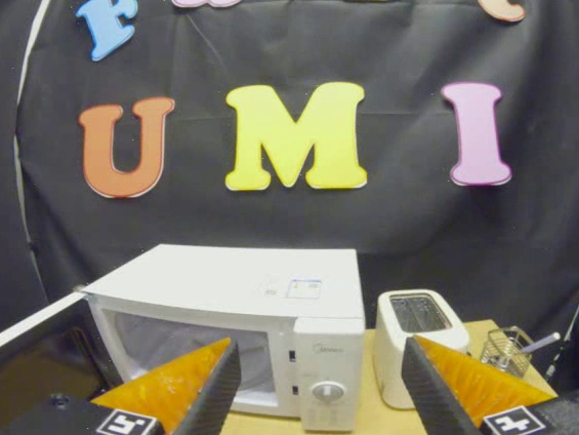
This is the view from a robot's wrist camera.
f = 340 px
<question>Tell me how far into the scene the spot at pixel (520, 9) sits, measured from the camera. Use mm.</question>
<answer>612</answer>
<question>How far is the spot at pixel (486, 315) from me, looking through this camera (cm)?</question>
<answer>78.5</answer>
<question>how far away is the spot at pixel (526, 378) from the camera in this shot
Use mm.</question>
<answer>433</answer>
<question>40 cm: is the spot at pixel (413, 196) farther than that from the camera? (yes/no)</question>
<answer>yes</answer>
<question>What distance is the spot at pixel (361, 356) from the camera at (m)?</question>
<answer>0.338</answer>
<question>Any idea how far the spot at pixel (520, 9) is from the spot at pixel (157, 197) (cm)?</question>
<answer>126.9</answer>
